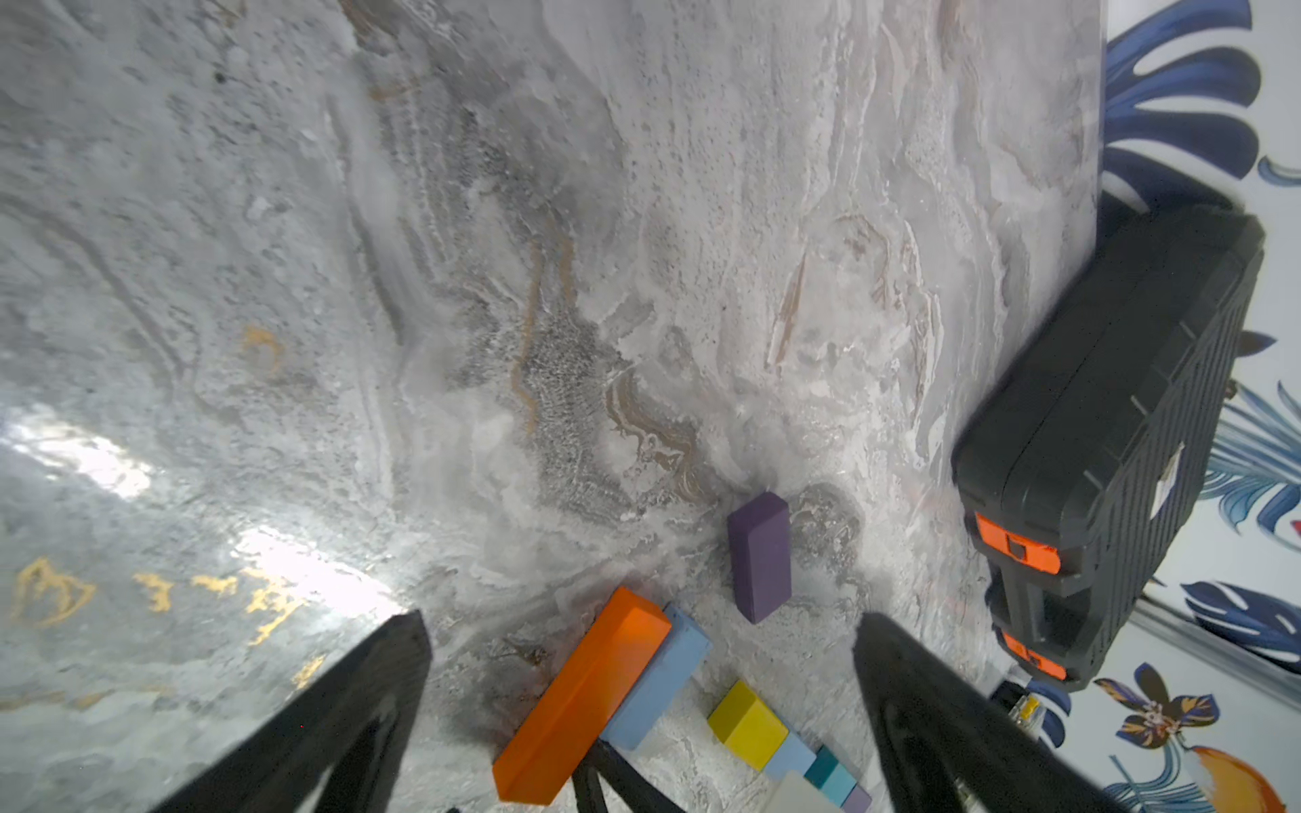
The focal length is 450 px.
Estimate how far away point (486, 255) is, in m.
0.139
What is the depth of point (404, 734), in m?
0.090
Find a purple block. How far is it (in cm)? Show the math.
Location: (760, 557)
Opposite edges: (756, 496), (767, 617)
Span in pixels = √((767 - 756)² + (617 - 496)²) = 121 px
True span ≈ 6.4 cm
Depth = focal length · true span / span in pixels = 450 · 6.4 / 121 = 23.8 cm
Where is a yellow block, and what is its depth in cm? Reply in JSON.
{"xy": [748, 722], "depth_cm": 26.2}
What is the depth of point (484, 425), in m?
0.152
